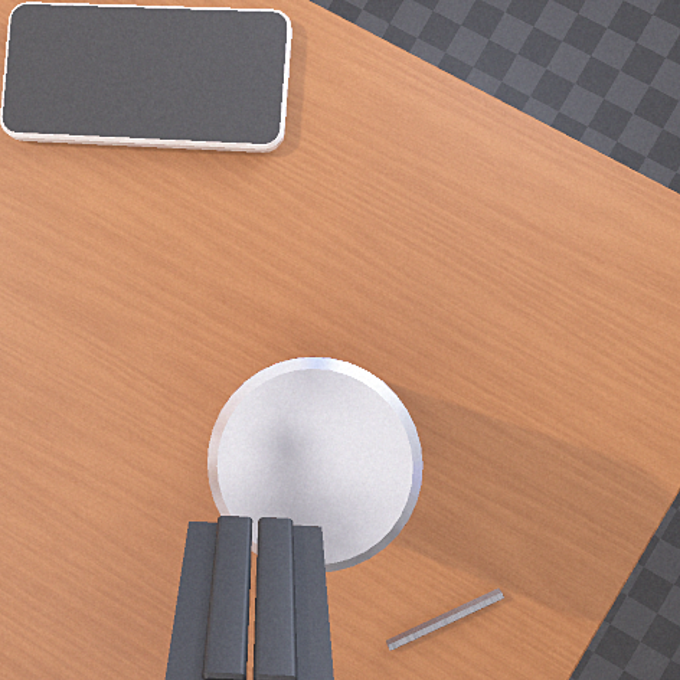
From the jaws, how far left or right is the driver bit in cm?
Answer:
9.0 cm to the right
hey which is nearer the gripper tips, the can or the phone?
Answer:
The can
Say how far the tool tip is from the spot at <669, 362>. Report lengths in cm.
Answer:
28.6 cm
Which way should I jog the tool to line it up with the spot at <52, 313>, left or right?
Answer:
Left
